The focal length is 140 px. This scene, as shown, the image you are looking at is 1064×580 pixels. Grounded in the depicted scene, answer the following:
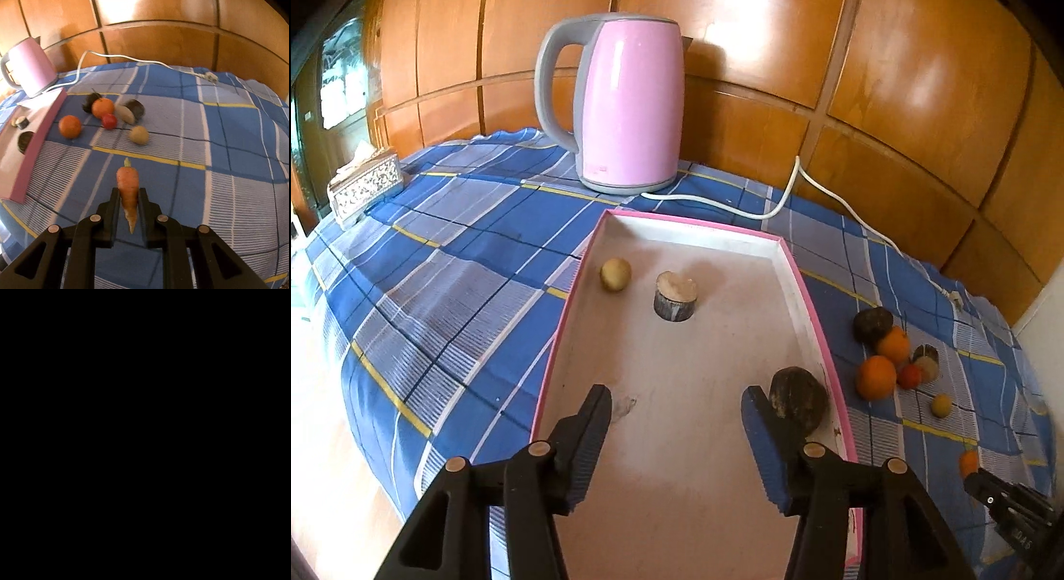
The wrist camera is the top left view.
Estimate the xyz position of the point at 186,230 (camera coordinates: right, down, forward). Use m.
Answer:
(0.026, 0.050, 0.067)

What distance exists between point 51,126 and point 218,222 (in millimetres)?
327

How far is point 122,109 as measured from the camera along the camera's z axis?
0.208m

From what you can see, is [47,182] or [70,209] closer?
[70,209]

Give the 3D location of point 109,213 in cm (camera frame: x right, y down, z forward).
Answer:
(-2.1, 4.2, 7.5)

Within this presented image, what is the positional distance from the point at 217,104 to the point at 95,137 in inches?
9.66

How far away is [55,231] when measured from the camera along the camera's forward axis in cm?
5.2

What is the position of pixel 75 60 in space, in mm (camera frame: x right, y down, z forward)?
(-275, -364, 445)

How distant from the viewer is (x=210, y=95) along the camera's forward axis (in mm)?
256

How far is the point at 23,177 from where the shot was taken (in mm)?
138

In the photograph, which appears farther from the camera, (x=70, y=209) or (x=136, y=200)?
(x=70, y=209)

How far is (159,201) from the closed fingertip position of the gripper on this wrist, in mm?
38

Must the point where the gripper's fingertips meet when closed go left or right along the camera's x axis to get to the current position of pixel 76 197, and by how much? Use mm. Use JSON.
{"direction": "left", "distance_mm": 68}

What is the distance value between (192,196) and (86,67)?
0.545m

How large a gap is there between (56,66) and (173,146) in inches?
25.40

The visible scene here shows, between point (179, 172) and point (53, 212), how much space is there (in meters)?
0.167

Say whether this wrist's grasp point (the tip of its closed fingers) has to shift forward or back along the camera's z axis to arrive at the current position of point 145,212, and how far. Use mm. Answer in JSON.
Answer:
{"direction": "back", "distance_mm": 45}

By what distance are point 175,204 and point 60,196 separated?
14.1 centimetres

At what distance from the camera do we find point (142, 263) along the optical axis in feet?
0.307

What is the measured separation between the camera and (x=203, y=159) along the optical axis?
174mm

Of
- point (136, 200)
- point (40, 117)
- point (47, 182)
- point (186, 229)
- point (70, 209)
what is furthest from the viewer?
point (40, 117)

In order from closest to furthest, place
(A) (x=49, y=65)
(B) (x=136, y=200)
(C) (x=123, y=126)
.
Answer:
(B) (x=136, y=200)
(C) (x=123, y=126)
(A) (x=49, y=65)

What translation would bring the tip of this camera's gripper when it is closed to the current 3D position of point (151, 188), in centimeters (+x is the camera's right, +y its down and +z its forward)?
(2.3, 0.4, 2.5)

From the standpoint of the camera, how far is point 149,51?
15.40 inches

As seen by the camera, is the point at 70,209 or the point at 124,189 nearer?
the point at 124,189

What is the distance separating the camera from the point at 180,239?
55 mm

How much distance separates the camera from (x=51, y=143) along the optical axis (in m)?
0.203
